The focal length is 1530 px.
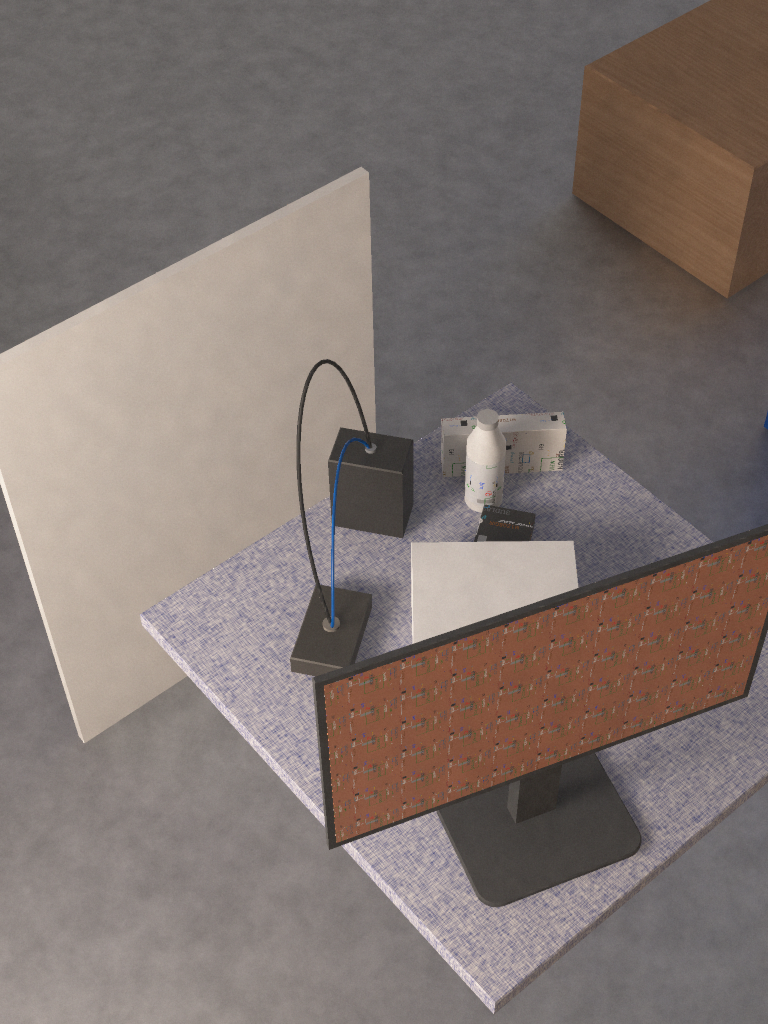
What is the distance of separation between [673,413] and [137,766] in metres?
1.427

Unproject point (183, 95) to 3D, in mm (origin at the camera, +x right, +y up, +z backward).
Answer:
(-556, 1154, -4240)

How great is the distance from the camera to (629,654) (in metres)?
1.673

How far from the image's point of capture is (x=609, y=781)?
75.94 inches

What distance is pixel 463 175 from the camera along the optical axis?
3990 mm

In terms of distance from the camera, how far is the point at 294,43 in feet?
14.428

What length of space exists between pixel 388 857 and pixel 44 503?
876 mm

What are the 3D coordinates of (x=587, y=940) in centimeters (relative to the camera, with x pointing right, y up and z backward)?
(34.8, -73.4, -261.9)

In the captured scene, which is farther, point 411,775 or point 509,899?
point 509,899

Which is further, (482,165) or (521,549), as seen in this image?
(482,165)

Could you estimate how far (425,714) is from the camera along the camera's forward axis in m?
1.600

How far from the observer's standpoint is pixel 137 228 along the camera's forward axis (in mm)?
3870

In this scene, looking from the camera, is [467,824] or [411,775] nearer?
[411,775]

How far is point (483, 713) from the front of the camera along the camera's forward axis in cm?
164.4

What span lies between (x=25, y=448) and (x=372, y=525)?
1.799 ft

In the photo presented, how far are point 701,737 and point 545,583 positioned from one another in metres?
0.284

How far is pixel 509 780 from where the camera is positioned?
1.781 meters
